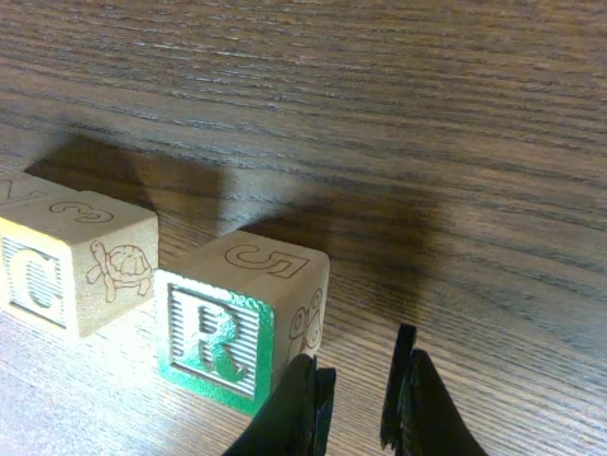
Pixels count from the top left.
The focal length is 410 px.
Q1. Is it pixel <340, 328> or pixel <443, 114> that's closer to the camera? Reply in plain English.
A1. The closer one is pixel <443, 114>.

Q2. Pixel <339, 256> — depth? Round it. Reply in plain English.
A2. Approximately 11 cm.

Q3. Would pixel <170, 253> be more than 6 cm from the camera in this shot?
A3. Yes

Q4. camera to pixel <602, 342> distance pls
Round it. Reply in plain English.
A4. Somewhere near 9 cm.

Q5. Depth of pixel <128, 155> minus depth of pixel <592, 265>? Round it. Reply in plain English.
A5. Roughly 4 cm farther from the camera.

